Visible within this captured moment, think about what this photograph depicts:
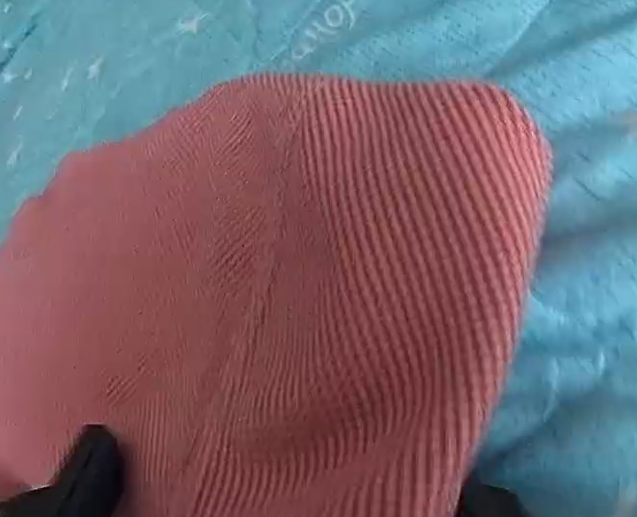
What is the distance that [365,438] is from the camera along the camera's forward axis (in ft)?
0.280

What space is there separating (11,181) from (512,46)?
32.1cm

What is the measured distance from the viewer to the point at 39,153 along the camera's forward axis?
339mm

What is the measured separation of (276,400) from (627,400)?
60mm

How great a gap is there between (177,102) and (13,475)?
17.7cm

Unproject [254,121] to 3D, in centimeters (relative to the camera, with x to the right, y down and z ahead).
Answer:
(-1.3, -2.9, 12.4)

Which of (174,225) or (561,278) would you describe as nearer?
(561,278)

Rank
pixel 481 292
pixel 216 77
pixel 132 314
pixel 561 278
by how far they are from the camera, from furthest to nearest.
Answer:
pixel 216 77, pixel 132 314, pixel 561 278, pixel 481 292

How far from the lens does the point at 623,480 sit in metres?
0.083

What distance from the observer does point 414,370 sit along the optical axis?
0.276ft

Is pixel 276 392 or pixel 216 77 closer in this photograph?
pixel 276 392

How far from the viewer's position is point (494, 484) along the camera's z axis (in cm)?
9.6

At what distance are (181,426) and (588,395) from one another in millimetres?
74

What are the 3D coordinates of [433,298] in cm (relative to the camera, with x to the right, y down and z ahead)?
(1.7, 0.6, 8.6)

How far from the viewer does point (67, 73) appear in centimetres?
39.9

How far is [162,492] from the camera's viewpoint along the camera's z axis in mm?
101

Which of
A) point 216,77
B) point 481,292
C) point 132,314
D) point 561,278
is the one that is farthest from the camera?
point 216,77

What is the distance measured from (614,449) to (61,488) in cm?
9.3

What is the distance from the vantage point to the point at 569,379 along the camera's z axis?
97mm

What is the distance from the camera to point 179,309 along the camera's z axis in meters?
0.121

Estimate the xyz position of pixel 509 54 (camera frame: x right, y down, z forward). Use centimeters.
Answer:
(5.3, -5.6, 15.1)

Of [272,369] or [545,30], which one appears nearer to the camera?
[272,369]

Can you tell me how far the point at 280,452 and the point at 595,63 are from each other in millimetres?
116
